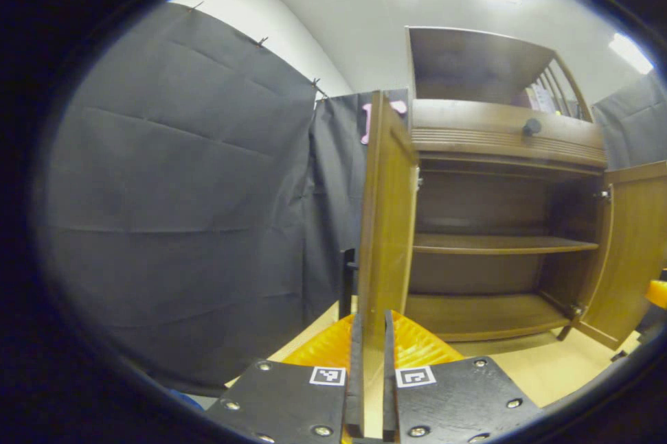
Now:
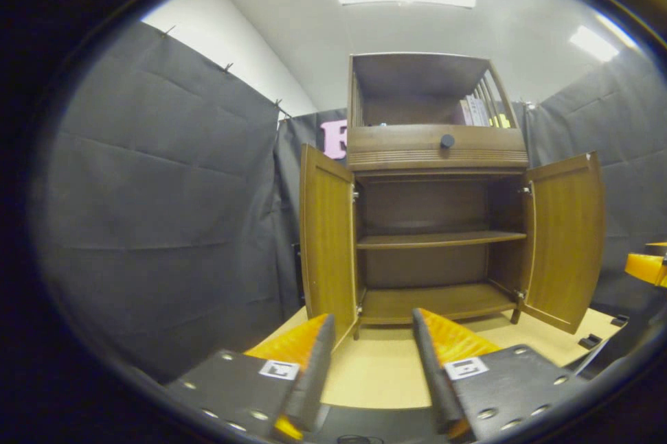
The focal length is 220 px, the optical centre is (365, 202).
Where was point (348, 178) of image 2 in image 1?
[413, 158]
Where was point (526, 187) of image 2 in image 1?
[604, 190]
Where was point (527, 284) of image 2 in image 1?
[588, 299]
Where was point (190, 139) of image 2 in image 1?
[215, 112]
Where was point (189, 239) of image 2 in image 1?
[205, 223]
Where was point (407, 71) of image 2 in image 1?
[468, 49]
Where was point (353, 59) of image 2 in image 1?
[409, 31]
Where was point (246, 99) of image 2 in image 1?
[281, 75]
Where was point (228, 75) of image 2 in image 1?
[262, 48]
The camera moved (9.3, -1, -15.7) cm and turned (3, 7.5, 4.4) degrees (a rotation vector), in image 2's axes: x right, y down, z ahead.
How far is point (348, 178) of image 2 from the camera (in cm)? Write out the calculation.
Same point in image 1: (413, 158)
Lens distortion: too large to triangulate
Depth ~ 65.9 cm
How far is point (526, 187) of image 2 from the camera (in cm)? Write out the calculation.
Same point in image 1: (604, 190)
Lens distortion: too large to triangulate
Depth ~ 59.7 cm
